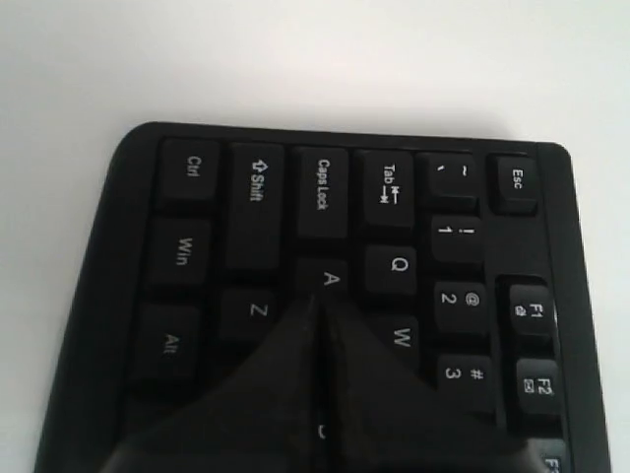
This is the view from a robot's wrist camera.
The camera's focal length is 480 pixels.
What's the distance to the key located at (x=333, y=279) from the camera position, in meters? Round it. Just the number.
0.13

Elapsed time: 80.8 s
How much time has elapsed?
80.8 seconds

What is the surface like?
It is a plain white or very pale surface.

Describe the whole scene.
A black keyboard with white lettering lies on a plain pale surface, turned so that its letters read sideways. Keys such as Esc, Tab, Caps Lock, Shift and Ctrl are visible. A dark, blurry shape, probably part of the gripper, covers some of the keys at the bottom of the view.

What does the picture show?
It shows part of a black keyboard on a white surface, with a dark shape covering some of its keys.

For this image, determine the depth of the point at (x=113, y=309). (in meters) Round it. Just the number.
0.13

Which is further into the scene, the point at (x=15, y=41) or the point at (x=504, y=238)?
point at (x=15, y=41)

